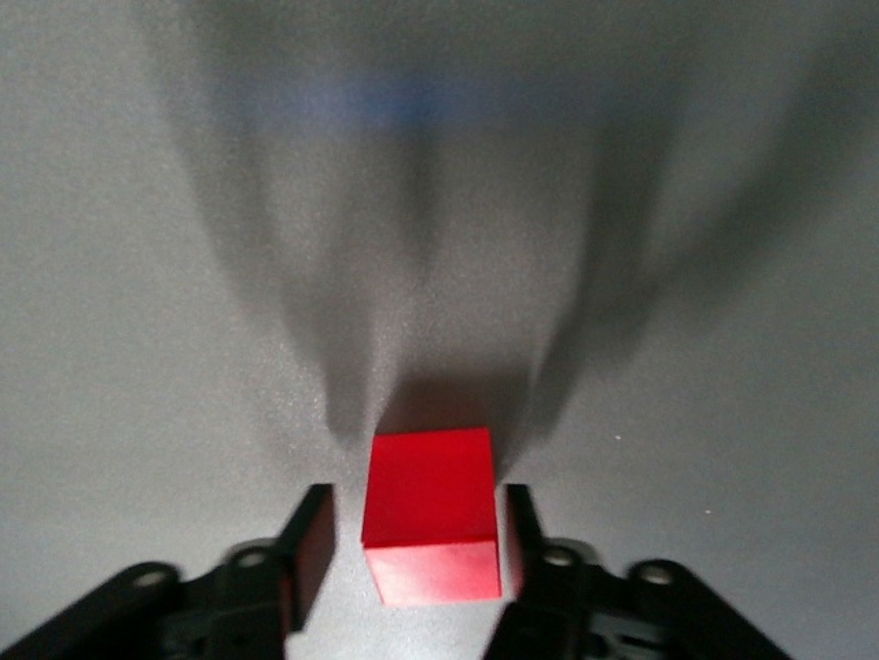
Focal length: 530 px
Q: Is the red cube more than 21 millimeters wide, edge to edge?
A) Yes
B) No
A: A
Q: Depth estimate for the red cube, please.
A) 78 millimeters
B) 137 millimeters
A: B
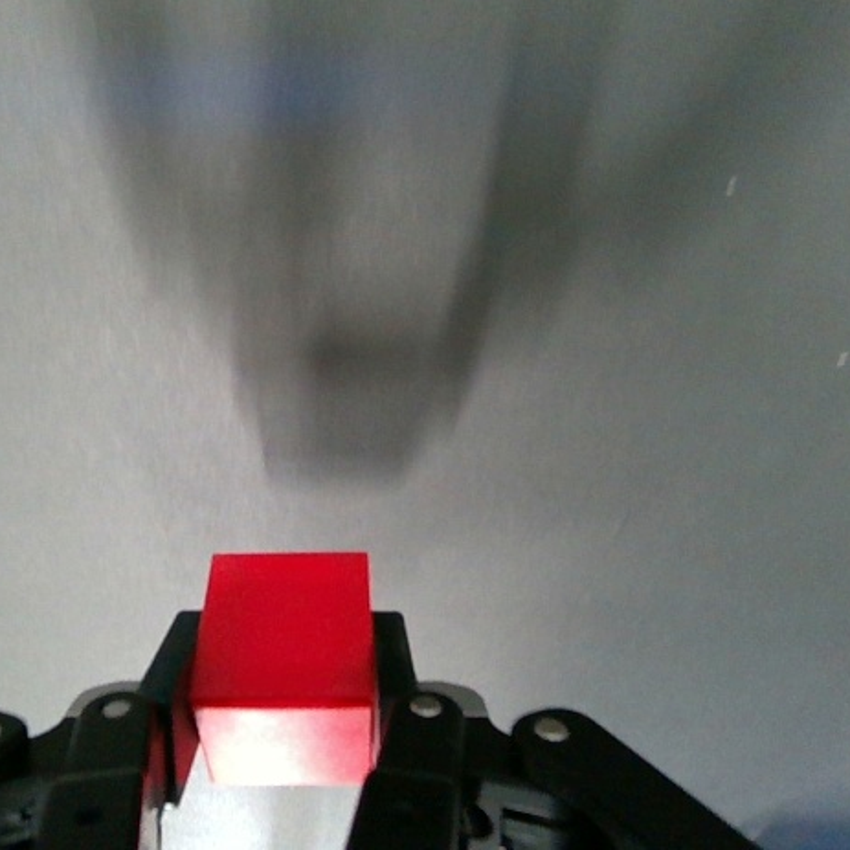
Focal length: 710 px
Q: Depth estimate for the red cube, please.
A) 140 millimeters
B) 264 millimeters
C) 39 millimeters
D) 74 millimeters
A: A
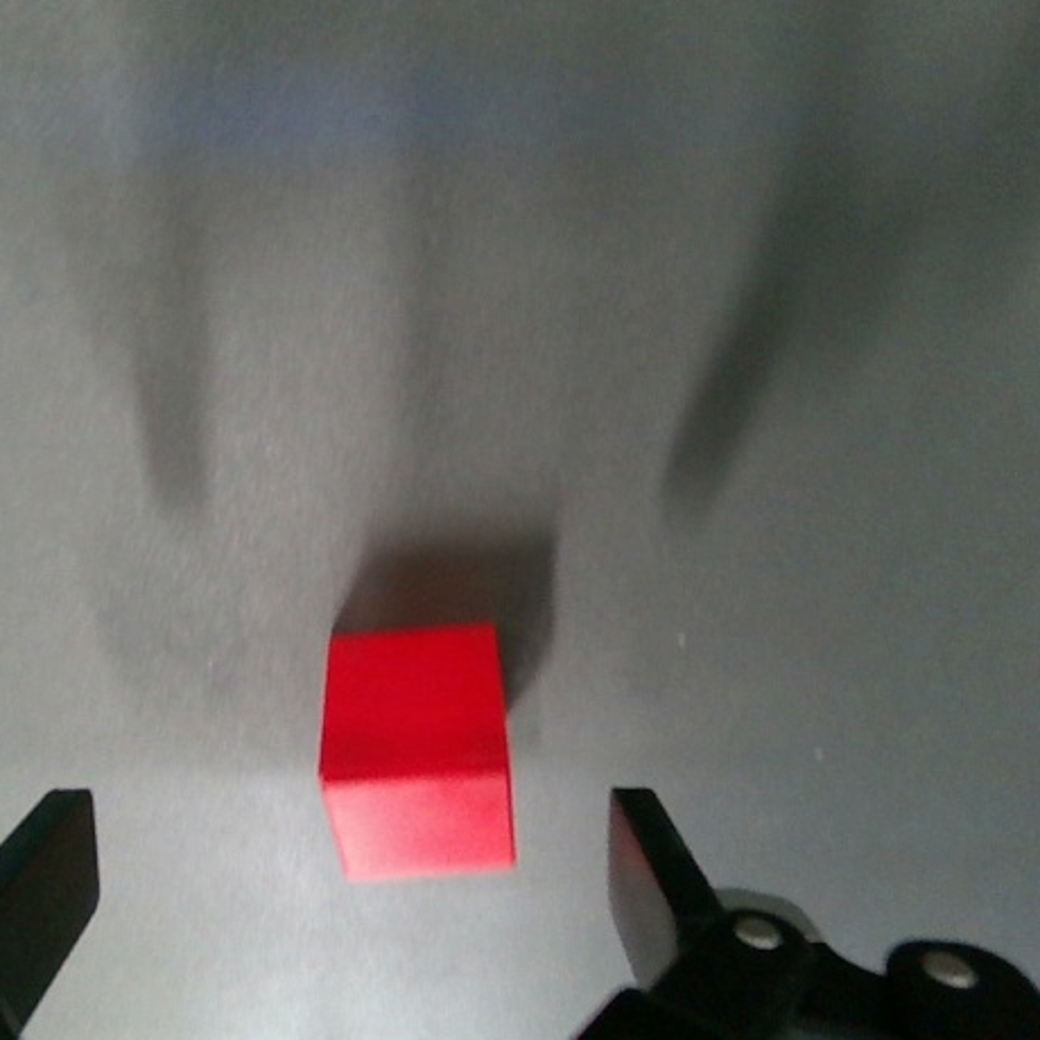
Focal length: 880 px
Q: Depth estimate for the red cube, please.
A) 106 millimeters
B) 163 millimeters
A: B
